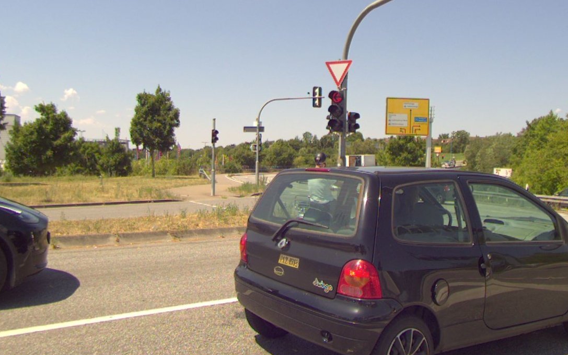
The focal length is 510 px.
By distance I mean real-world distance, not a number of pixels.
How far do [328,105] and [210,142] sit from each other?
9624mm

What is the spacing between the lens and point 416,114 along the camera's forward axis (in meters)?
50.4

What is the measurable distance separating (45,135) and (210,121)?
76.8ft

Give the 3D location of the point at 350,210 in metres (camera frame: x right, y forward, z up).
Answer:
(0.40, 3.14, -0.19)

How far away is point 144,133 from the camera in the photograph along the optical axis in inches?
1721

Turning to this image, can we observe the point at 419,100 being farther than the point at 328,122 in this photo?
Yes

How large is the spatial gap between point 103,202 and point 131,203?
1063 millimetres

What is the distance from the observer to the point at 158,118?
44401 mm

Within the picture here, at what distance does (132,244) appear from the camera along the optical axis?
320 inches

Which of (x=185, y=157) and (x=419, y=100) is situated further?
(x=185, y=157)

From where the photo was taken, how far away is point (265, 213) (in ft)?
13.2

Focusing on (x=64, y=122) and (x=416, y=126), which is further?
(x=416, y=126)

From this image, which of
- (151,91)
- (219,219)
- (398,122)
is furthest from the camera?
(398,122)

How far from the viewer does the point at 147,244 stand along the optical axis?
26.5ft

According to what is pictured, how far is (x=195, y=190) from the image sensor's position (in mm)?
23117

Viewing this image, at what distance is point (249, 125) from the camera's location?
34349 millimetres

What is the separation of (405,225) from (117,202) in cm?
1357

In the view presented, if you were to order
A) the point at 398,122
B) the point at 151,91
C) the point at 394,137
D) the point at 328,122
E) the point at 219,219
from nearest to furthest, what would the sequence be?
the point at 219,219, the point at 328,122, the point at 151,91, the point at 398,122, the point at 394,137

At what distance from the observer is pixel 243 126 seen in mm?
34354

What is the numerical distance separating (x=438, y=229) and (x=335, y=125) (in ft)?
32.7

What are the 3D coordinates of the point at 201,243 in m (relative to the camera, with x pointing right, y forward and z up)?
(-1.37, 8.56, -1.05)

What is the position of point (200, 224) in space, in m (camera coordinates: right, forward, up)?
(-1.61, 9.80, -0.85)

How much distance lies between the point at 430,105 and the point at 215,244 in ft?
150
